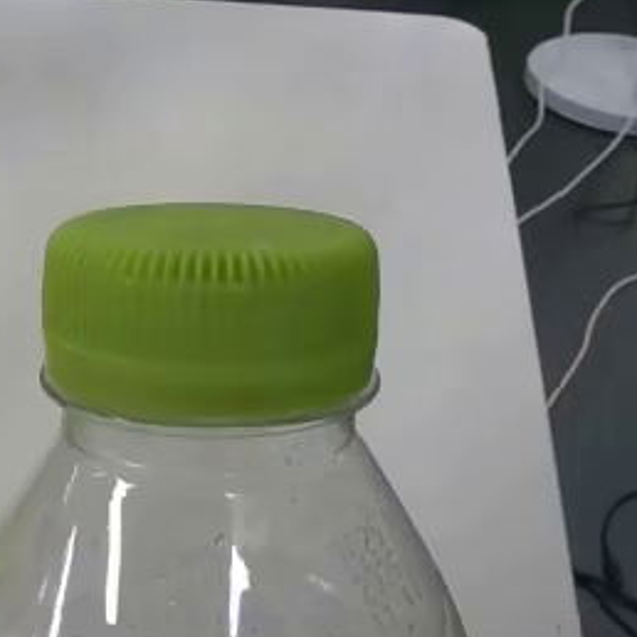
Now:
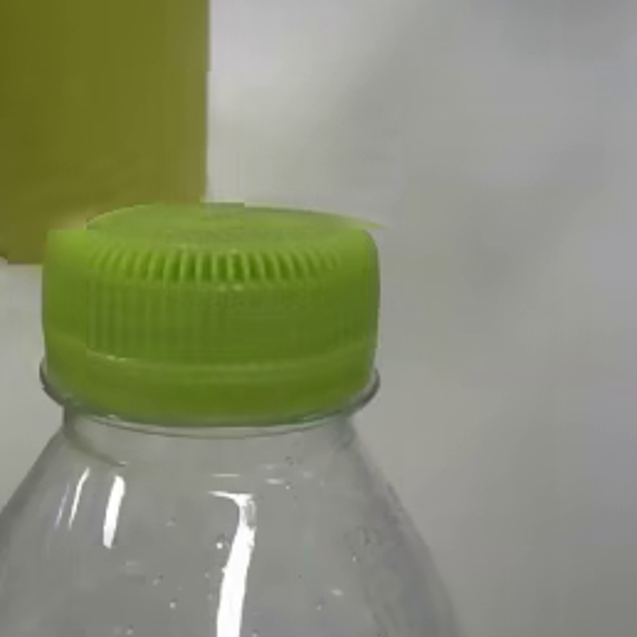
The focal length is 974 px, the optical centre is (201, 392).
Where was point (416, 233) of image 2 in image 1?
out of view
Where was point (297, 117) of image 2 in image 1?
out of view
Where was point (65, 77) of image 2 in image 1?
out of view
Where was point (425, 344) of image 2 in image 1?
out of view
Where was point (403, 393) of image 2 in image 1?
out of view
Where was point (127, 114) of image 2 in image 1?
out of view
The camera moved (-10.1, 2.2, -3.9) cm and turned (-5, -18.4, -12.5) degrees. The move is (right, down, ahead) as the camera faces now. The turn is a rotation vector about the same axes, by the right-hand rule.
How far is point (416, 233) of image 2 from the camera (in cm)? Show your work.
Match in image 1: out of view, so can't triangulate
Depth by eye: about 53.2 cm
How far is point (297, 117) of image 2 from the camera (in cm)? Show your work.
Match in image 1: out of view, so can't triangulate
Depth by eye: about 61.9 cm
